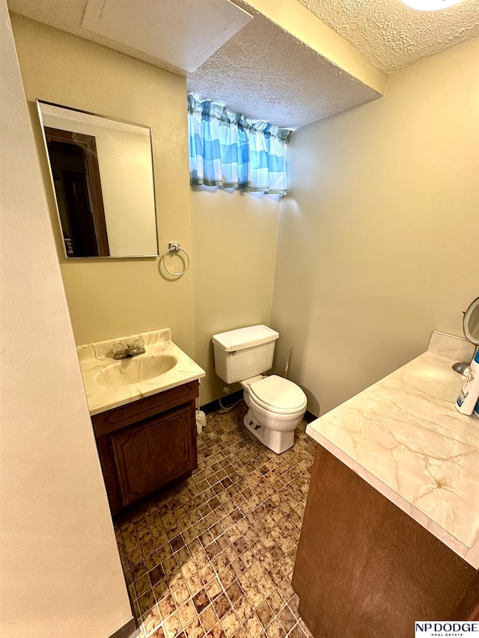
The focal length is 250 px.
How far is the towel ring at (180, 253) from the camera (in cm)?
152.7
